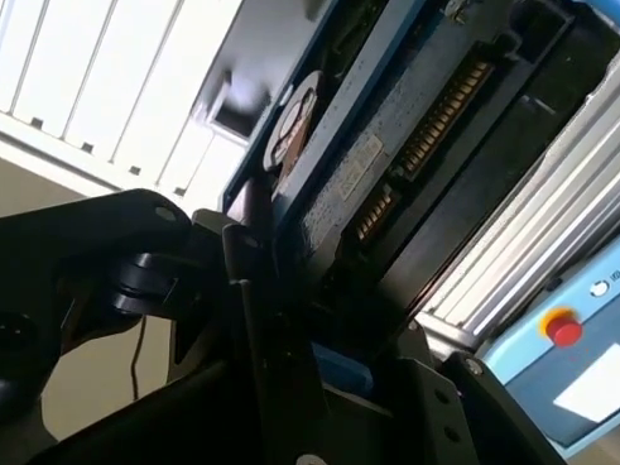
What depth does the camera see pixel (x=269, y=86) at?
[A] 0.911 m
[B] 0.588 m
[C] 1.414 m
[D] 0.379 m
D
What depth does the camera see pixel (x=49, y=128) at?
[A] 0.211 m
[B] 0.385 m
B
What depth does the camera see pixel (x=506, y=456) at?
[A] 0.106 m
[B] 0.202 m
A
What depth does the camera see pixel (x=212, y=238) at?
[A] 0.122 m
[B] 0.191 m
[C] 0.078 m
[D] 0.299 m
A
